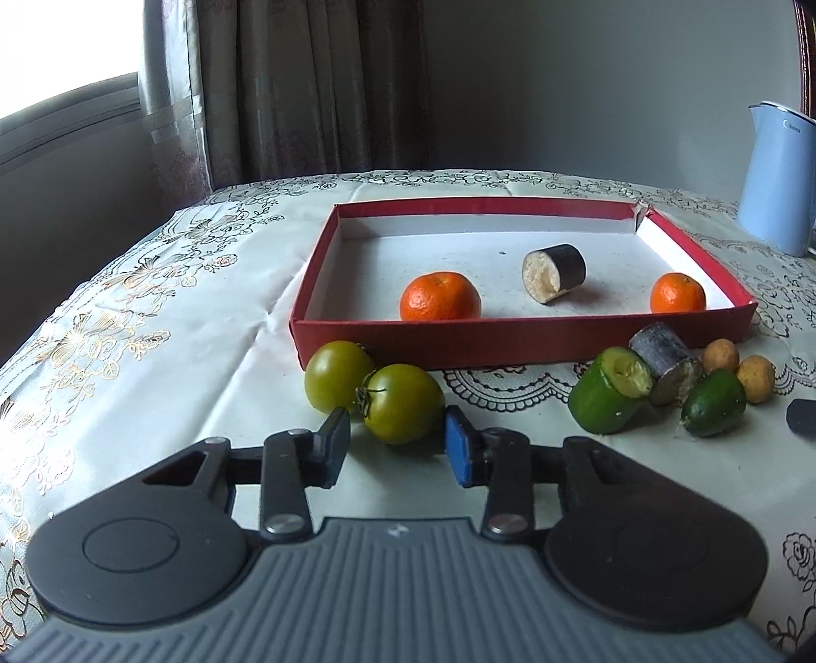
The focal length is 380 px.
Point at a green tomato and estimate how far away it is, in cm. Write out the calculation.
Pixel: (338, 366)
Edges: (321, 411), (352, 342)
Span in pixels = sqrt((352 - 321)^2 + (411 - 342)^2) = 76 px
Physical span ≈ 3.4 cm
Depth = focal length * physical span / span in pixels = 380 * 3.4 / 76 = 17.0 cm
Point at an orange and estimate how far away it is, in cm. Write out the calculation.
Pixel: (440, 296)
Edges: (401, 297), (479, 295)
Span in pixels = sqrt((479 - 401)^2 + (297 - 295)^2) = 78 px
Physical span ≈ 4.2 cm
Depth = focal length * physical span / span in pixels = 380 * 4.2 / 78 = 20.5 cm
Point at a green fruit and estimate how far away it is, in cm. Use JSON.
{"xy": [613, 387], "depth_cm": 14.1}
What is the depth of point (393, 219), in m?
0.333
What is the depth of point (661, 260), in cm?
29.1
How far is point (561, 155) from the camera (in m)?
1.023
